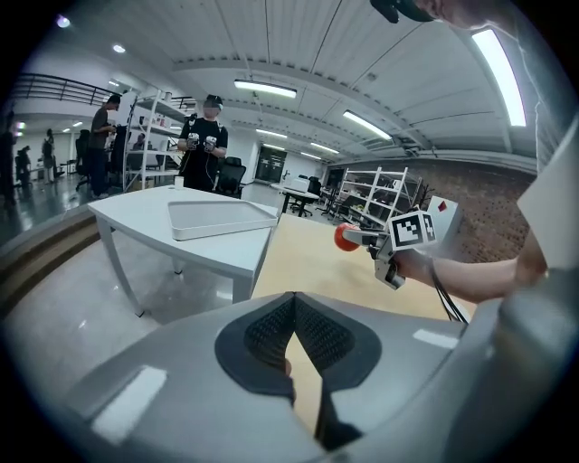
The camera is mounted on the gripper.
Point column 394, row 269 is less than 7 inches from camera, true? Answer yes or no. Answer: no
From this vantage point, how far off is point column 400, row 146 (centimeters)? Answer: 254.4 centimeters
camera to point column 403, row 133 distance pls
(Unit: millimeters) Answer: 2281 millimeters
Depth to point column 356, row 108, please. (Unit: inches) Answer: 84.6 inches
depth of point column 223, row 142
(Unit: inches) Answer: 44.3 inches
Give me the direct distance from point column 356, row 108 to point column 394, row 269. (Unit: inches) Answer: 135.3 inches
